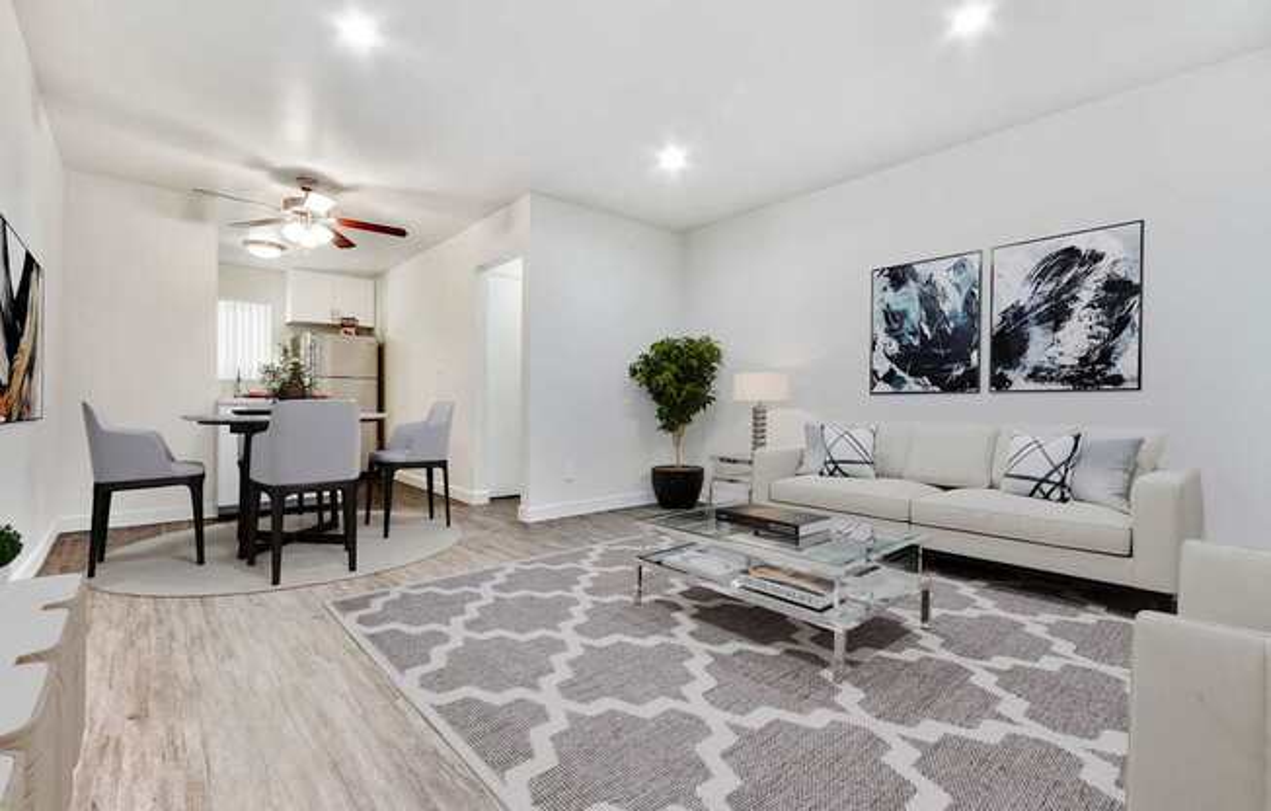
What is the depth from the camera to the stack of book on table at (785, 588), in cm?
227.1
